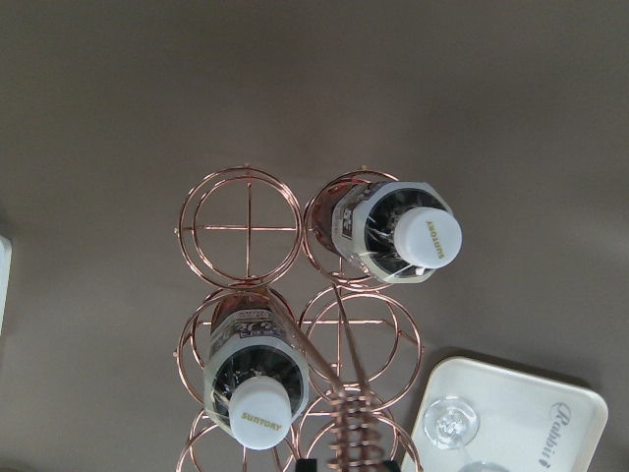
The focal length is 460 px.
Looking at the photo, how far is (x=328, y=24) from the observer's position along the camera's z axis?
0.478m

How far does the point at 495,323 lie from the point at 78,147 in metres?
0.519

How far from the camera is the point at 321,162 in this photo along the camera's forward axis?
50.7 centimetres

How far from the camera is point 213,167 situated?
514 mm

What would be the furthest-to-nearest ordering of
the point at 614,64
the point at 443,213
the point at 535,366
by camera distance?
1. the point at 535,366
2. the point at 614,64
3. the point at 443,213

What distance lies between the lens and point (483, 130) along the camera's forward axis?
1.619 feet

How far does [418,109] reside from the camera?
49.2 centimetres

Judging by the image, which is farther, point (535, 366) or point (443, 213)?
point (535, 366)

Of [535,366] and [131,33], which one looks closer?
[131,33]

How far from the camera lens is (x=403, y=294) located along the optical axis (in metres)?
0.534

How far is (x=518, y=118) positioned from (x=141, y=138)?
1.354 feet

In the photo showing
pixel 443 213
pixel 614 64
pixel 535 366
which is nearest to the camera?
pixel 443 213

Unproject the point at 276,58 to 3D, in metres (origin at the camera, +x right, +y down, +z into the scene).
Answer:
(-0.041, -0.192, 0.487)

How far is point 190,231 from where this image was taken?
52.9 centimetres

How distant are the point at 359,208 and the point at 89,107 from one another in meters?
0.378

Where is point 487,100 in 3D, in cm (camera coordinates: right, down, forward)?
(18.4, -14.7, 48.7)

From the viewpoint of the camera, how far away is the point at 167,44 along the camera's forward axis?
488 millimetres

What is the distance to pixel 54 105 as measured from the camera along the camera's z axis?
1.662 ft

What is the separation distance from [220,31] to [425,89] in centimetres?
22.5

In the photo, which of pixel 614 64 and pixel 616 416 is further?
pixel 616 416

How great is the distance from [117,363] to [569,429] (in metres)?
0.561

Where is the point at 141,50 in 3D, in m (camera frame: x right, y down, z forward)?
(-0.187, -0.202, 0.491)

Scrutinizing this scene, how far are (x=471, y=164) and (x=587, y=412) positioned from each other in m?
0.335
